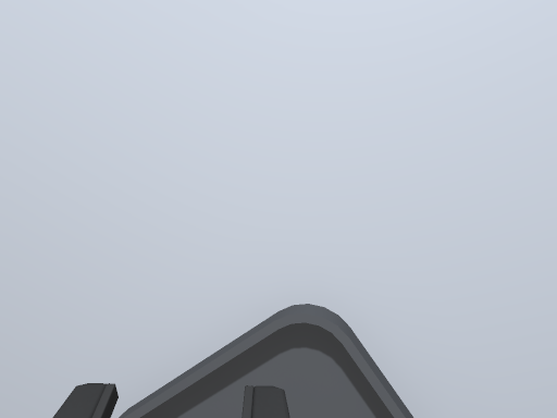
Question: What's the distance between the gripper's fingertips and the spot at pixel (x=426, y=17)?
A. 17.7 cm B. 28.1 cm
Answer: A.

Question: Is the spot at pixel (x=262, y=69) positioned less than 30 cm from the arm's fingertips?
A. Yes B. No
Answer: A.

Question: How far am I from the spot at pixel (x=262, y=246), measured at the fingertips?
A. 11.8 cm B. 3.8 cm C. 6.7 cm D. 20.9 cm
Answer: A.

